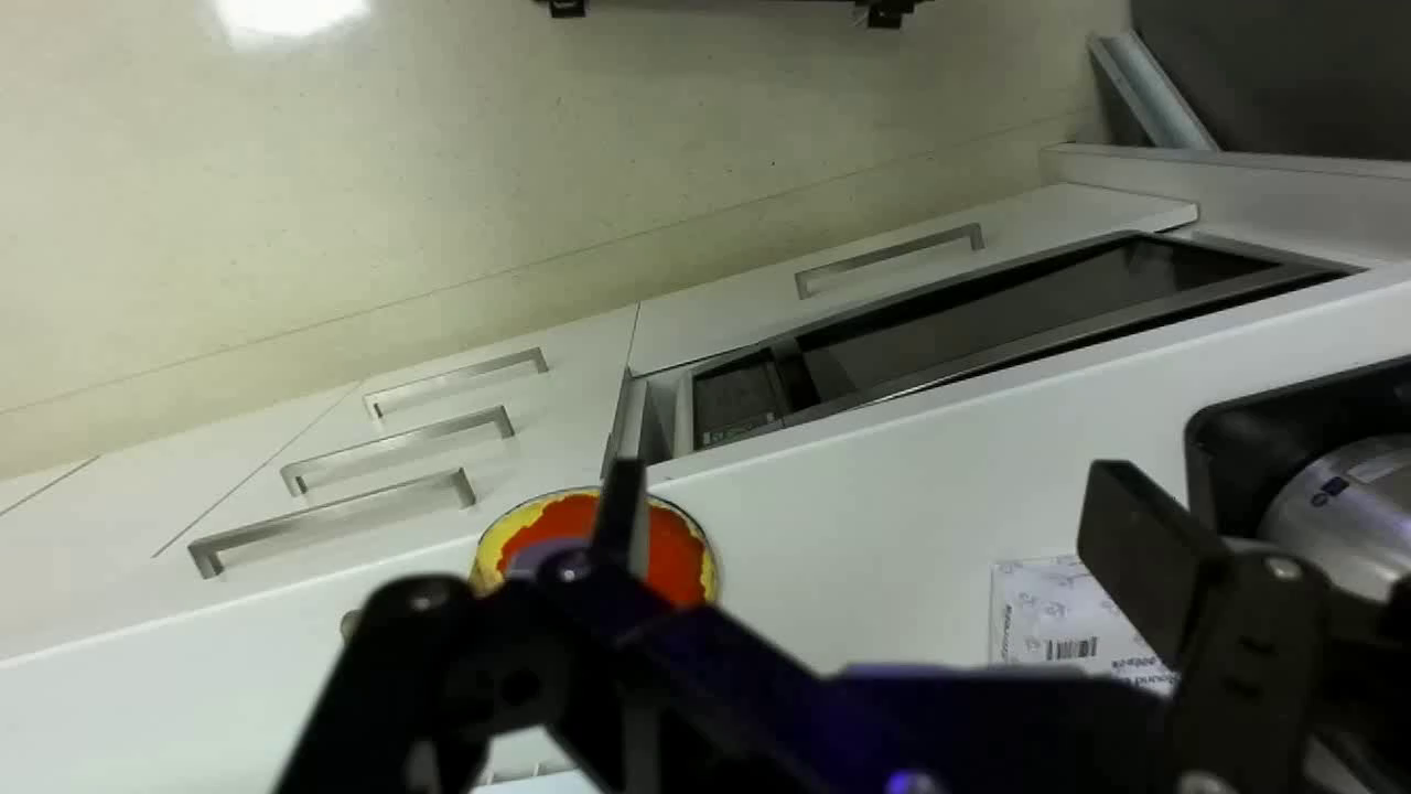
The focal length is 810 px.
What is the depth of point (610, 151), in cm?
149.9
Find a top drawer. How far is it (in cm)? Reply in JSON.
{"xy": [702, 321], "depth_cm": 118.3}
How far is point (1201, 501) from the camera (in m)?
0.592
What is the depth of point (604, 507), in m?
0.136
